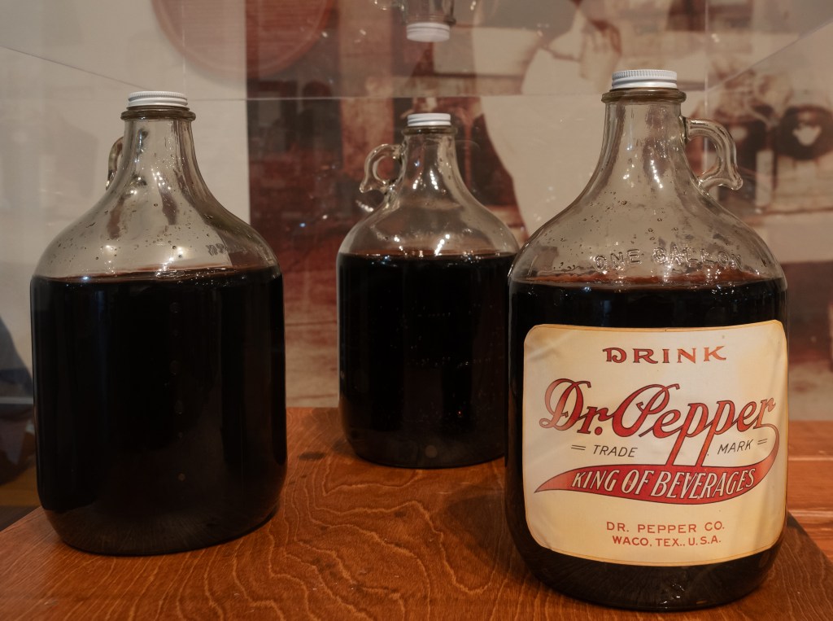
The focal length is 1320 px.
### Looking at this photo, is the spot at pixel (422, 455) farther from the camera than the cream colored label @ (655, 441)?
yes

### dist the glass jug @ (647, 374) to the spot at pixel (761, 409), in cm?
7.4 cm

### What's the range from the camera to the glass jug @ (647, 374), in cm?
72.8 cm

### Camera-to-spot at pixel (661, 319) range, in cm?
72.8 cm

### How far into the scene is the spot at pixel (593, 252), counting from the camera, in cm?
77.5 cm

